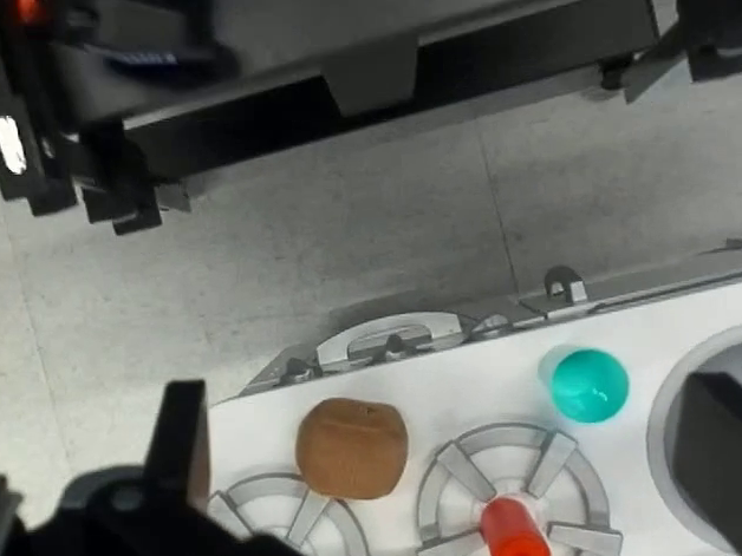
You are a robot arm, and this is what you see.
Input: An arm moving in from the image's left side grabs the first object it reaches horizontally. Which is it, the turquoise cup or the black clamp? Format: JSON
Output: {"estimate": "the black clamp"}
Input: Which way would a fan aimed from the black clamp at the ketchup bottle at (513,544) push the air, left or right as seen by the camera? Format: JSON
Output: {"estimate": "right"}
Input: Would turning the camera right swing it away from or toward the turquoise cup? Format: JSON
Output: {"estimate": "toward"}
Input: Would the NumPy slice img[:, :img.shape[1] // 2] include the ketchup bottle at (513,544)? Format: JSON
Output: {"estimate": "no"}
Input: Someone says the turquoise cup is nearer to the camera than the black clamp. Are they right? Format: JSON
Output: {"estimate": "no"}
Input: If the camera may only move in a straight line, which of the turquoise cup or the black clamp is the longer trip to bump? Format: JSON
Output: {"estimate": "the turquoise cup"}
